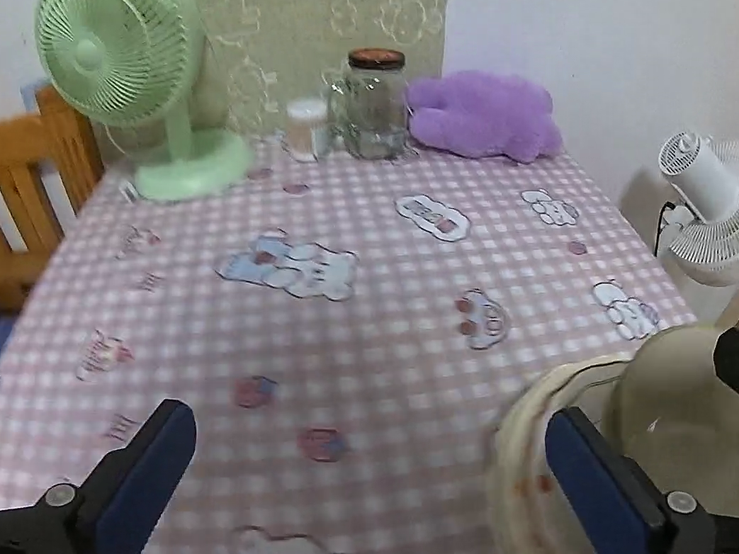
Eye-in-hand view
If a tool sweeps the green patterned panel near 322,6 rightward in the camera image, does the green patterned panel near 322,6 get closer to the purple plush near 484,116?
yes
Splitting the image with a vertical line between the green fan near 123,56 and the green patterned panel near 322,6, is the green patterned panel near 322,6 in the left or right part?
right
